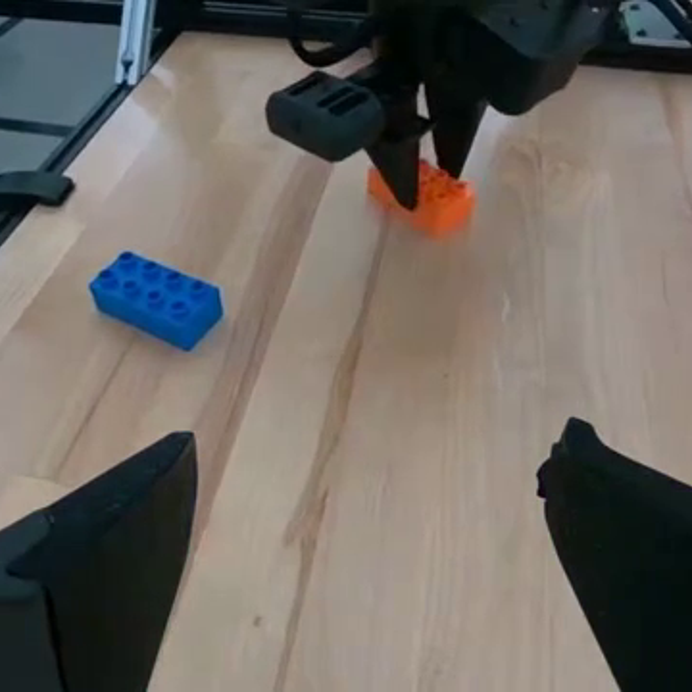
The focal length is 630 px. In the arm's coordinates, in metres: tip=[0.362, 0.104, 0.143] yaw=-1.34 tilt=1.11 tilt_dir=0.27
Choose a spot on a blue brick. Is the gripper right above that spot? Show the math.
Blue brick: pixel (145, 295)
Going straight down, the gripper lands at: (362, 688)
Gap right in the picture: about -0.100 m
Gap up in the picture: about 0.176 m
Picture right, in the arm's axes = (cos(yaw), sin(yaw)) = (cos(-1.34), sin(-1.34)) = (0.229, -0.973)
Picture up, in the arm's axes = (-sin(yaw), cos(yaw)) = (0.973, 0.229)
Move = gap right * picture right + gap up * picture up = -0.100 * (0.229, -0.973) + 0.176 * (0.973, 0.229) = (0.148, 0.138) m
New position = tip + move = (0.362, 0.104) + (0.148, 0.138) = (0.510, 0.242) m
Length of the move = sqrt(0.148^2 + 0.138^2) = 0.202 m
Lined up (within 0.02 m)? 0.202 >= 0.02, so no
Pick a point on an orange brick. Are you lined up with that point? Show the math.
Orange brick: pixel (441, 214)
Going straight down, the gripper lands at: (362, 688)
Gap right in the picture: about 0.059 m
Gap up in the picture: about 0.246 m
Picture right, in the arm's axes = (cos(yaw), sin(yaw)) = (cos(-1.34), sin(-1.34)) = (0.229, -0.973)
Picture up, in the arm's axes = (-sin(yaw), cos(yaw)) = (0.973, 0.229)
Move = gap right * picture right + gap up * picture up = 0.059 * (0.229, -0.973) + 0.246 * (0.973, 0.229) = (0.253, -0.001) m
New position = tip + move = (0.362, 0.104) + (0.253, -0.001) = (0.615, 0.103) m
Length of the move = sqrt(0.253^2 + (-0.001)^2) = 0.253 m
Lined up (within 0.02 m)? 0.253 >= 0.02, so no
